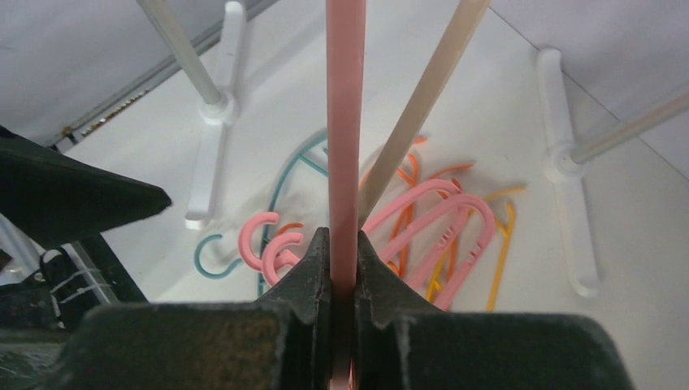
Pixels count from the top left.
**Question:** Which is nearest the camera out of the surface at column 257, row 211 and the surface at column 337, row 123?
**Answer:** The surface at column 337, row 123.

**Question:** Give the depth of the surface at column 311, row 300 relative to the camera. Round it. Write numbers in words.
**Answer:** Eight centimetres.

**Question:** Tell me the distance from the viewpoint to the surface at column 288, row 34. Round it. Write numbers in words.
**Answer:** Fifty-eight centimetres.

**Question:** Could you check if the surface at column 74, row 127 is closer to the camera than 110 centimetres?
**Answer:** Yes.

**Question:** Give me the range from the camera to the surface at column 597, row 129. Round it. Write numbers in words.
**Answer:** Fifty-four centimetres.

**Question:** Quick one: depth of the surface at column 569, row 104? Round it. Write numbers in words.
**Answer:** Fifty-five centimetres.

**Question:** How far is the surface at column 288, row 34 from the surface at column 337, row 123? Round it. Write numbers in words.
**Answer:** Fifty-seven centimetres.

